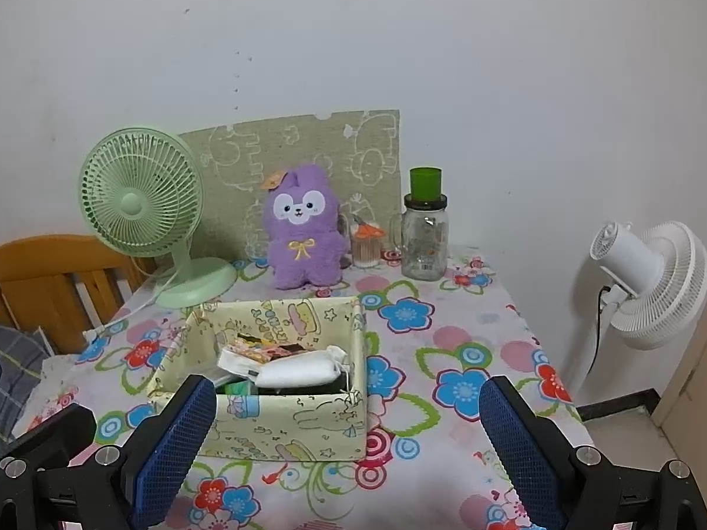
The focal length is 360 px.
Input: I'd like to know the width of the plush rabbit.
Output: about 12.8 cm
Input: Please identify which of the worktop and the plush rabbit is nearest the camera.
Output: the worktop
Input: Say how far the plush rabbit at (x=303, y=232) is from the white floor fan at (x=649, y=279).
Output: about 68.5 cm
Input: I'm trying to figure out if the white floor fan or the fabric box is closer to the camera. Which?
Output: the fabric box
